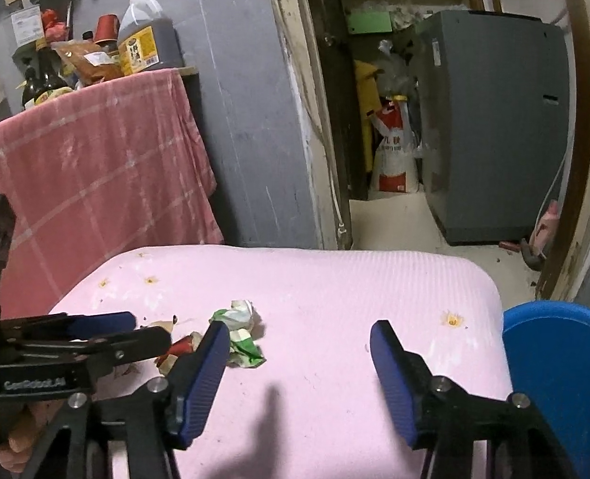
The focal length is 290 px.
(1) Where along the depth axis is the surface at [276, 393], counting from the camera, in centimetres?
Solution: 15.0
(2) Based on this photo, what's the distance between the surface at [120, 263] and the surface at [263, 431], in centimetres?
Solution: 27.8
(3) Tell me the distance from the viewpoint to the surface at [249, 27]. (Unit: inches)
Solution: 18.3
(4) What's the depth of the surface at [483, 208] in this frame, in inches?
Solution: 34.6
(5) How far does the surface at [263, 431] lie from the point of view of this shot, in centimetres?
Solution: 12.9
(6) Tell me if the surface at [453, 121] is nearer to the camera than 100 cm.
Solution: yes
